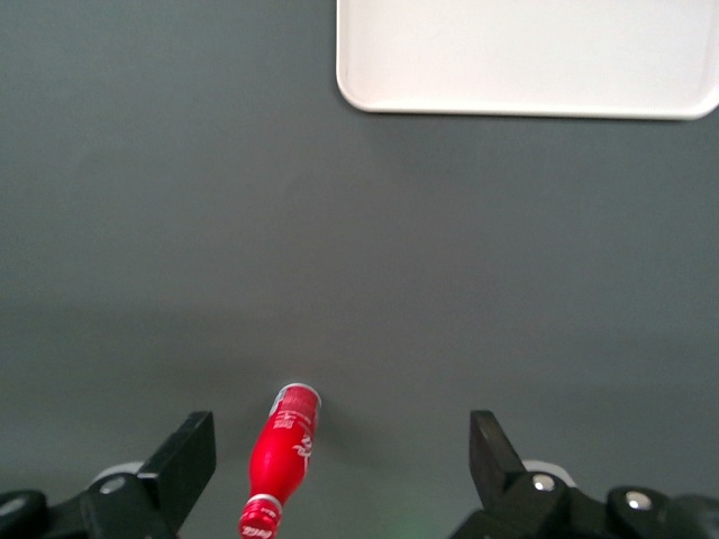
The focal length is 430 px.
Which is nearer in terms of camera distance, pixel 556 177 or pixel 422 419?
pixel 556 177

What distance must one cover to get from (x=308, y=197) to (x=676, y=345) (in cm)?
43.5

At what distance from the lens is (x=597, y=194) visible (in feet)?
1.450

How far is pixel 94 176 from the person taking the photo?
17.12 inches

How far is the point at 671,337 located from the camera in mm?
473

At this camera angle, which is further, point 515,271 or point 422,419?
point 422,419

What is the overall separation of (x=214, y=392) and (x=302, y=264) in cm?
18.1

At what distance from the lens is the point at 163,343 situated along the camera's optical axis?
1.554 ft

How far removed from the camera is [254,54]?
412 millimetres

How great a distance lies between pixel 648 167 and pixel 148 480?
501 mm

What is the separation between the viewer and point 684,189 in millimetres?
441

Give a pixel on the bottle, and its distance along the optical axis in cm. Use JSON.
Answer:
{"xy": [283, 458], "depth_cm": 36.7}

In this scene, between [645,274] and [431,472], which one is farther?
[431,472]

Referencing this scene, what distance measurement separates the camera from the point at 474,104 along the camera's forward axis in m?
0.422

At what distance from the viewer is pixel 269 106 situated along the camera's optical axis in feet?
1.384

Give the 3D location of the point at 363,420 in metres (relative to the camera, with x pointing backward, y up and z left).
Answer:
(-0.494, -0.172, 0.001)

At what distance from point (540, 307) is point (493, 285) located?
0.190 feet

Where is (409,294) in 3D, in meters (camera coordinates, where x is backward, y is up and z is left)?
(-0.463, -0.026, -0.048)
